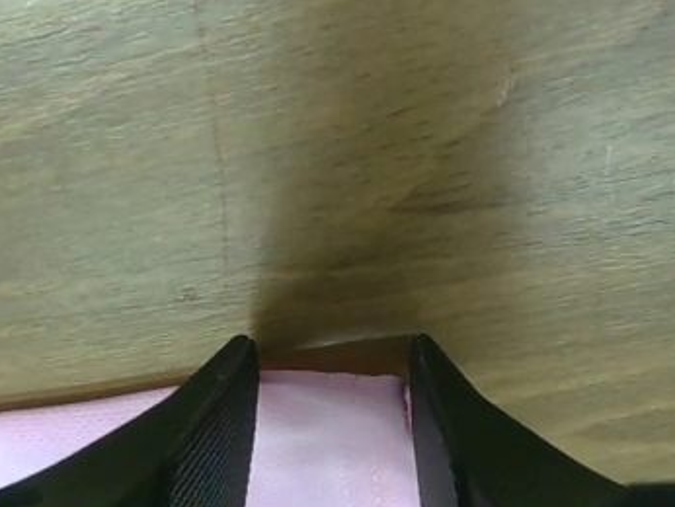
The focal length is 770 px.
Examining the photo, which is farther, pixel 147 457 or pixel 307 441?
pixel 307 441

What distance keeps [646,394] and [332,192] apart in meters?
0.07

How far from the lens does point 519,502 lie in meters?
0.07

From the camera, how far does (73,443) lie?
172 millimetres

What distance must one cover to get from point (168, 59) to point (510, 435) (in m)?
0.08

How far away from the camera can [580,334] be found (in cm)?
14.5

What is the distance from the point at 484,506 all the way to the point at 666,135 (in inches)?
3.20

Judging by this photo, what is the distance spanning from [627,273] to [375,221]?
47 millimetres

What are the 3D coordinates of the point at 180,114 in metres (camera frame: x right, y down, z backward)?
(-0.027, -0.024, -0.133)

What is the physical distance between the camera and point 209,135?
5.29 inches

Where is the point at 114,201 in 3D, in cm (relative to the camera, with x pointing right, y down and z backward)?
(-4.1, -1.0, -14.3)

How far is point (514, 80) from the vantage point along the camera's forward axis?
124mm

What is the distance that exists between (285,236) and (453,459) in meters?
0.07

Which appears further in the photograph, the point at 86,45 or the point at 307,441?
the point at 307,441

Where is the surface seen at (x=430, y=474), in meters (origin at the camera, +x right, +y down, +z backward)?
(0.013, 0.032, -0.109)

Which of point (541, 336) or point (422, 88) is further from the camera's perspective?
point (541, 336)

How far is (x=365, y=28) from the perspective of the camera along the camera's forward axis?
0.12m

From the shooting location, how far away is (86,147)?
138 mm

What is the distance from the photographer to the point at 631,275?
5.45 inches

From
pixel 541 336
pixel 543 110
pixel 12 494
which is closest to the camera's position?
pixel 12 494

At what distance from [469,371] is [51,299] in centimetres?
8.5

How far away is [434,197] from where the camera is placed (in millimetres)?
135

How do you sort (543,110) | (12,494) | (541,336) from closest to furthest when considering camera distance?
(12,494) → (543,110) → (541,336)
